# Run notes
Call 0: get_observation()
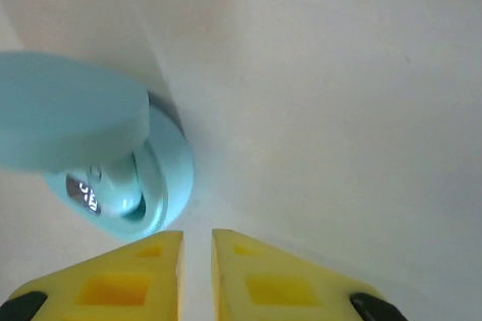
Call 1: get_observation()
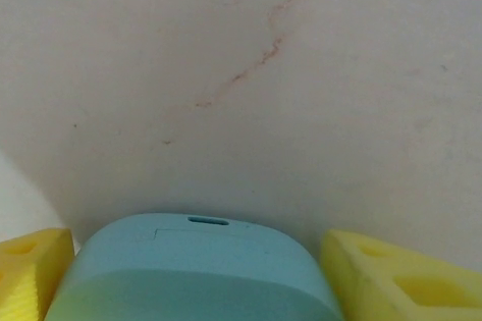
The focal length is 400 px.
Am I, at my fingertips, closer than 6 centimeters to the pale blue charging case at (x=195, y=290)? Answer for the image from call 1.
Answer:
Yes
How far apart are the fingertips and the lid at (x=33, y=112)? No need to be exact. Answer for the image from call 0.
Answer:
5 centimeters
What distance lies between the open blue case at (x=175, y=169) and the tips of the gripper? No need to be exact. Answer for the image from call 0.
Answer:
2 centimeters
